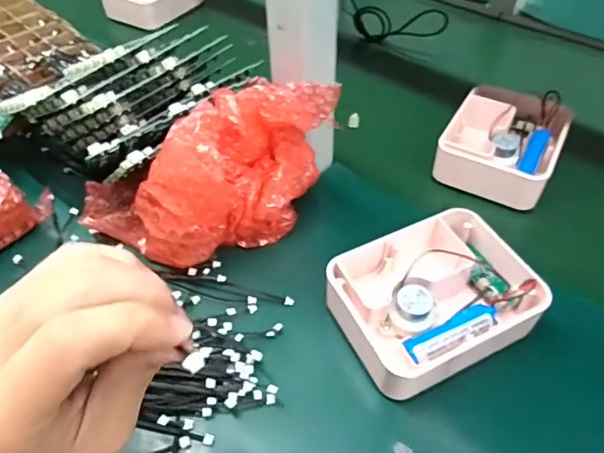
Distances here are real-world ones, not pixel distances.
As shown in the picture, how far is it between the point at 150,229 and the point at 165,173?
0.171ft

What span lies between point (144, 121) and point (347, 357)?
10.14 inches

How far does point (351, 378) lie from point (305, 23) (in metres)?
0.254

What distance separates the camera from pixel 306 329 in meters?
0.368

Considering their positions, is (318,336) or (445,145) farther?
(445,145)

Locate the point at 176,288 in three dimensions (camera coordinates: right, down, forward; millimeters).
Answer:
(-97, 48, 391)

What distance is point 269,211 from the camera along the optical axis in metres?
0.402

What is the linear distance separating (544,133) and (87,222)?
42.7cm

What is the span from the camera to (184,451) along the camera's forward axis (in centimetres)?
31.5

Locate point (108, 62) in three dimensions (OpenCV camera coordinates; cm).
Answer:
(-15.6, -13.3, 40.6)

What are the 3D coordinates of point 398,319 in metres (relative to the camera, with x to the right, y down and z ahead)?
(0.066, 0.064, 0.344)

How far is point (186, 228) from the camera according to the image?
0.368 metres

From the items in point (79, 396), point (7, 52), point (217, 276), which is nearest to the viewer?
point (79, 396)

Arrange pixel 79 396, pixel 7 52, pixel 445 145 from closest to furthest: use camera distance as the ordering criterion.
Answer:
pixel 79 396, pixel 445 145, pixel 7 52

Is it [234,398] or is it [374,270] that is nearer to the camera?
[234,398]

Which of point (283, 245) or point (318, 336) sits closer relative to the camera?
point (318, 336)

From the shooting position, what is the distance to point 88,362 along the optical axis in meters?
0.158

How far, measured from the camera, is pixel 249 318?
375mm

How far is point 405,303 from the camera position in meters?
0.336

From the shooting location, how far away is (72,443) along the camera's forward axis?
190mm

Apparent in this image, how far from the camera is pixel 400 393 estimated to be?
0.328m

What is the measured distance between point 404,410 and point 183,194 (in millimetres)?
208

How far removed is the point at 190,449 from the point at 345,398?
0.342 feet
